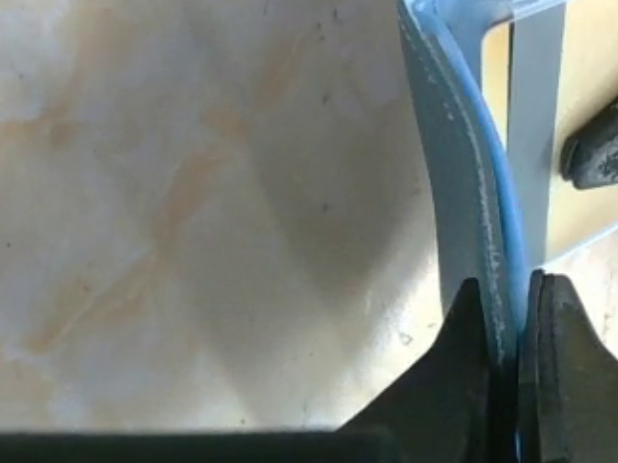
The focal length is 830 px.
[request] Of the two, the surface at column 483, row 272 and the surface at column 136, row 152, which one is farther back?
[reply] The surface at column 136, row 152.
[request] Could you estimate how far the surface at column 511, row 391 is from the camera? A rough figure will do.
[reply] 0.10 m.
[request] Need to know if the surface at column 398, row 104 is further from the camera than the surface at column 548, row 43.
[reply] Yes.
[request] Compute the norm of the vector from the surface at column 398, row 104 to the surface at column 548, row 43. A rough figure will do.
[reply] 0.07 m.
[request] How far is the surface at column 511, row 391 from the surface at column 483, row 272? A rough figure will do.
[reply] 0.03 m.
[request] Distance of the surface at column 154, row 132 from the lens? A rough figure will do.
[reply] 0.17 m.
